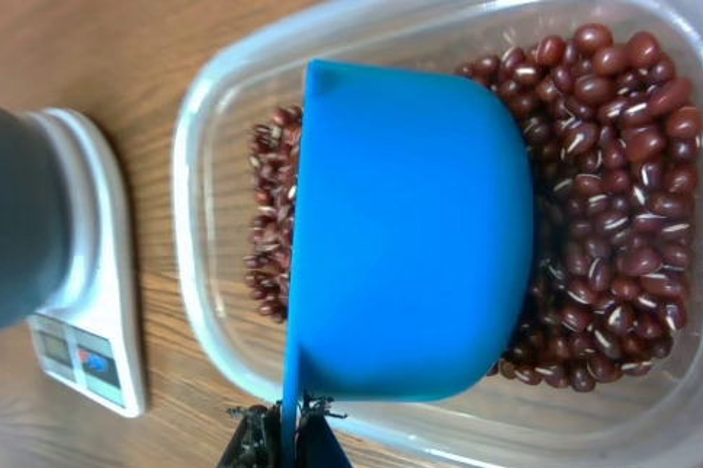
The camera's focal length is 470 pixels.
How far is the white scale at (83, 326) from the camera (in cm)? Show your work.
Actual span: about 21.8 cm
Edges: (65, 109), (89, 397)
Span in the image = sqrt((89 - 65)^2 + (397 - 109)^2) = 289 px
Depth = focal length * actual span / span in the image = 470 * 21.8 / 289 = 35.5 cm
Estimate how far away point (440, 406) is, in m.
0.194
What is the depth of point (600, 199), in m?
0.113
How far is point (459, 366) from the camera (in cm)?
10.1
